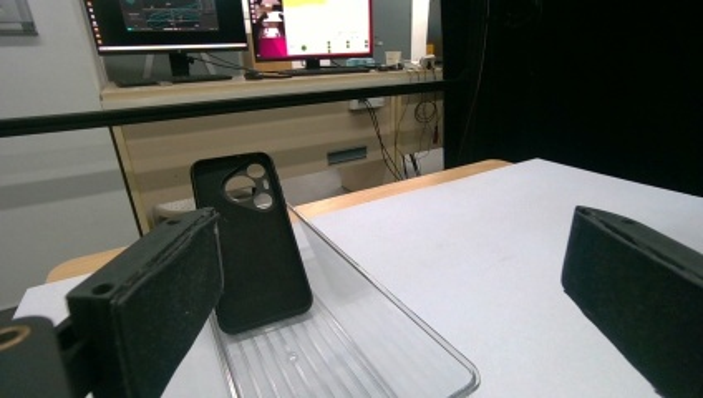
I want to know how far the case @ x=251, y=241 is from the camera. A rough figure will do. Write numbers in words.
three hundred twenty-one millimetres
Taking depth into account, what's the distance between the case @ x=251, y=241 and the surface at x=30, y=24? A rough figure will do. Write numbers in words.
one thousand one hundred ninety-five millimetres
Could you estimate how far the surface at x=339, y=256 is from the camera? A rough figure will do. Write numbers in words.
two hundred sixty-one millimetres
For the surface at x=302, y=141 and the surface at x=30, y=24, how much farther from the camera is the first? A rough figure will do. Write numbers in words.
five hundred seventy-seven millimetres
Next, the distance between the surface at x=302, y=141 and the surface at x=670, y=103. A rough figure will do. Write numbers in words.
one thousand two hundred eighty-four millimetres
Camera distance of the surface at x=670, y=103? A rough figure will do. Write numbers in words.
one thousand seventy-one millimetres
